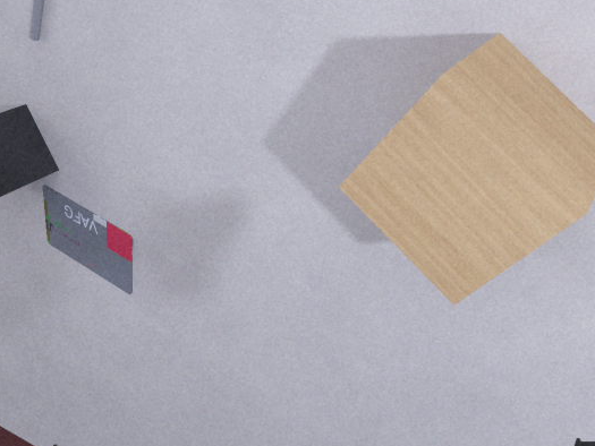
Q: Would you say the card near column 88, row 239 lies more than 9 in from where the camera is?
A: Yes.
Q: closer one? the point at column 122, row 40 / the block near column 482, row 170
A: The block near column 482, row 170.
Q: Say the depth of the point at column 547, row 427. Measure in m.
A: About 0.300 m.
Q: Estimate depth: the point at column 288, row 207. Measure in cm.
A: About 32.8 cm.
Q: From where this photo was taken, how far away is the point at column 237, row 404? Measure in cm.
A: About 43.4 cm.
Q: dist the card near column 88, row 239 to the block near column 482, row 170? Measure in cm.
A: About 32.2 cm.
